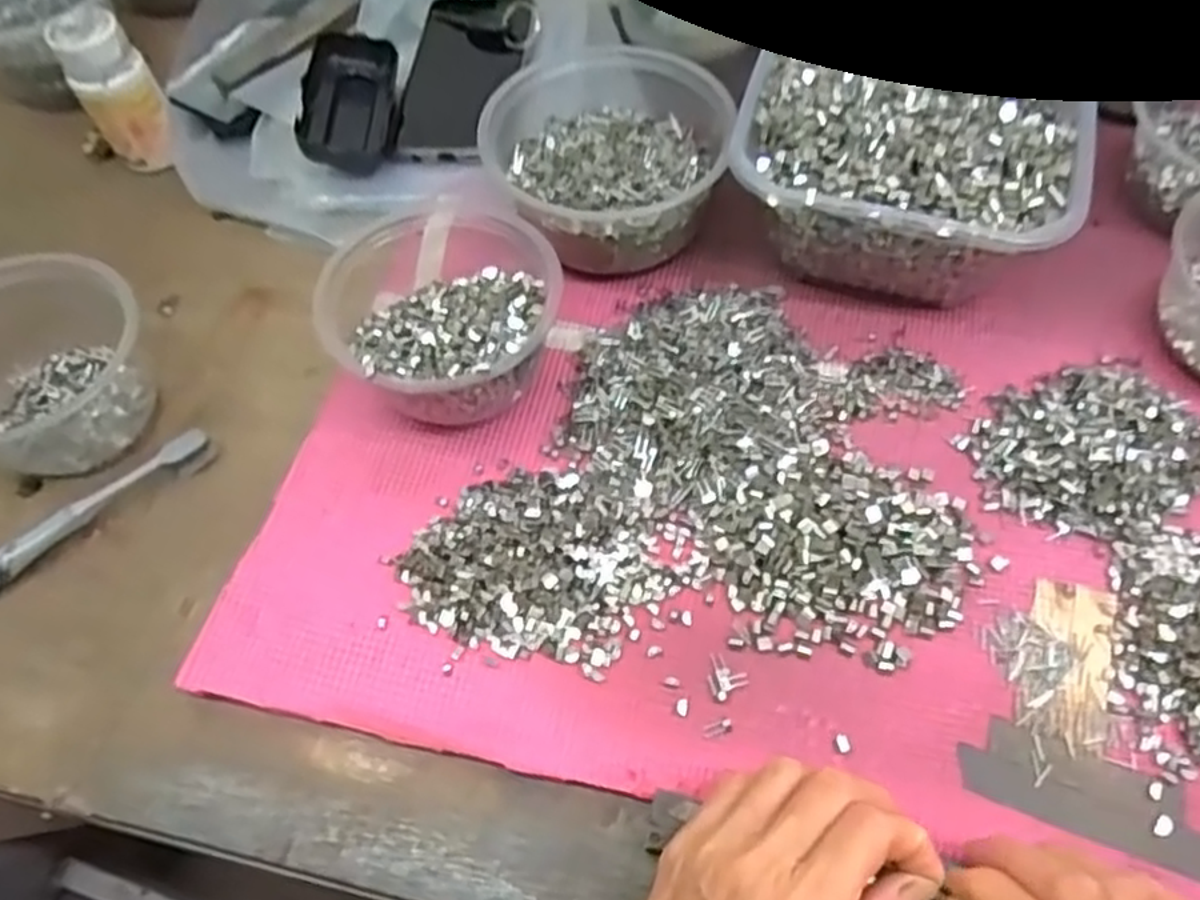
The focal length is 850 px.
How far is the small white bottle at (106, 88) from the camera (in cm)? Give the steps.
Edge pixels: (68, 9), (167, 168)
True span ~ 11.4 cm
Apparent span = sqrt((167 - 68)**2 + (168 - 9)**2) = 187 px
Distance = focal length * true span / apparent span = 850 * 11.4 / 187 = 51.8 cm
